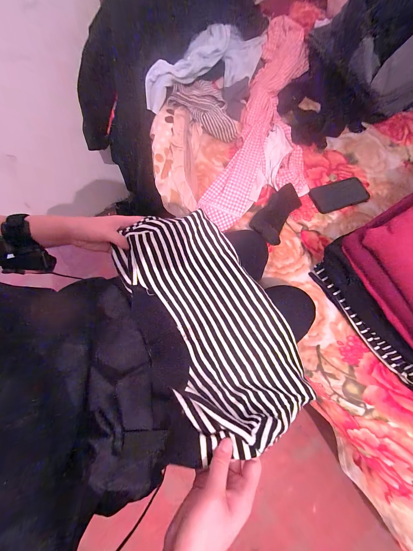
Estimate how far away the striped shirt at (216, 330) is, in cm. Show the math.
Edges: (152, 216), (256, 457)
Physical size ≈ 42.4 cm
Size in the image = √((256 - 152)² + (457 - 216)²) = 262 px
Focal length ≈ 200 px
Depth = focal length · physical size / size in the image = 200 · 42.4 / 262 = 32.4 cm
